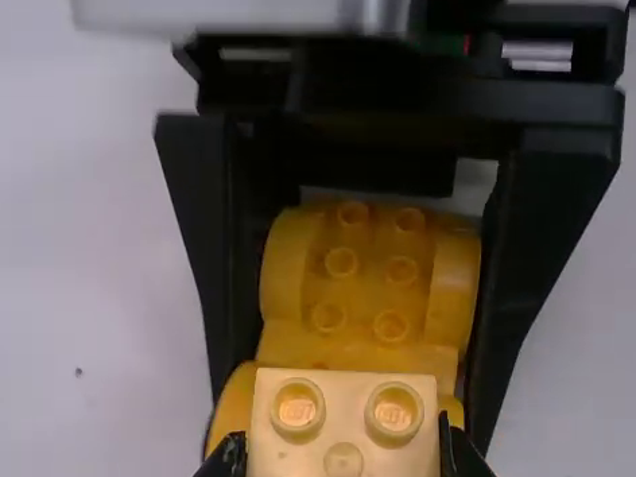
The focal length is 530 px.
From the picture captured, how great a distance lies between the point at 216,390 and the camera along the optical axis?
13.3 centimetres

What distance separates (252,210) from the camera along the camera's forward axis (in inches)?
5.29

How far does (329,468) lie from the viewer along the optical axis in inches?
3.31

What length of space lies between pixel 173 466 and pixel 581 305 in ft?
0.420

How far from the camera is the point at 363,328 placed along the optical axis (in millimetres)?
130

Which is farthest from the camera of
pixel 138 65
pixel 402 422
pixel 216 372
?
pixel 138 65

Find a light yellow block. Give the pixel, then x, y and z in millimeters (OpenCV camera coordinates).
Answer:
(342, 417), at (4, 31, 90)

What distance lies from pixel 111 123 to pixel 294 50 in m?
0.129

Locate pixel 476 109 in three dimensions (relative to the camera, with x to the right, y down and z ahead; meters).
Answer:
(0.032, -0.026, 0.109)

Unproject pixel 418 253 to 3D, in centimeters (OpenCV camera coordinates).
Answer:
(2.6, 0.4, 13.4)

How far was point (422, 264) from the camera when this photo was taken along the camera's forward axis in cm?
13.2

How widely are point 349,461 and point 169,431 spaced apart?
88mm

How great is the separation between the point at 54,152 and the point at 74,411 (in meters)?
0.111

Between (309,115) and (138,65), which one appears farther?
(138,65)

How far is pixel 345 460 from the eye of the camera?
0.270 feet

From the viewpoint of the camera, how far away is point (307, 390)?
9.2 cm

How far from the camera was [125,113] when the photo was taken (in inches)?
8.80

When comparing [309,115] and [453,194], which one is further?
[453,194]
